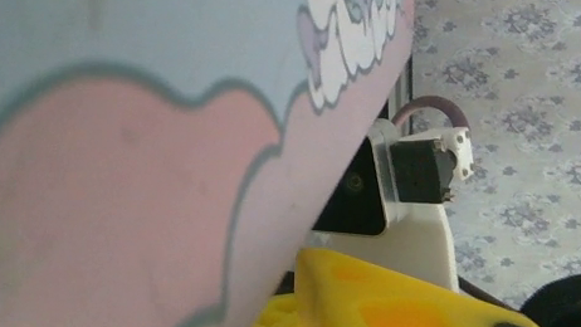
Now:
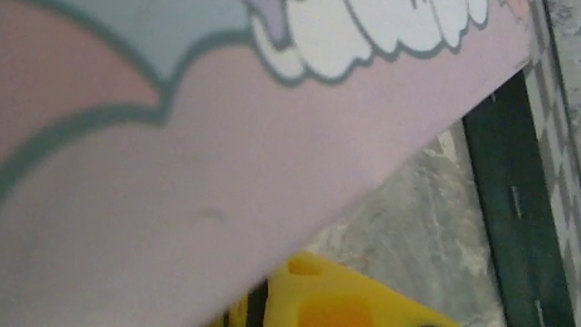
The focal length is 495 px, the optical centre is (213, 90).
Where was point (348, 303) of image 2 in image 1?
on the gripper
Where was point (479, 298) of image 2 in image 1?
hidden
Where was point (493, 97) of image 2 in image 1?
hidden
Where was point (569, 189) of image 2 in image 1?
hidden
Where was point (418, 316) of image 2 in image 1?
on the gripper
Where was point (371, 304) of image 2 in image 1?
on the gripper
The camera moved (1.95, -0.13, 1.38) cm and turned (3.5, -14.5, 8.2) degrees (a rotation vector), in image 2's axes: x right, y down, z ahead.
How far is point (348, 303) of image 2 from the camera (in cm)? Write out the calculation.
Same point in image 1: it moves with the camera, so can't triangulate
Depth by eye ≈ 6.7 cm
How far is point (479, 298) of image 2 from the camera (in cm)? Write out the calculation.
Same point in image 1: hidden, so can't triangulate
Depth by eye ≈ 30.3 cm
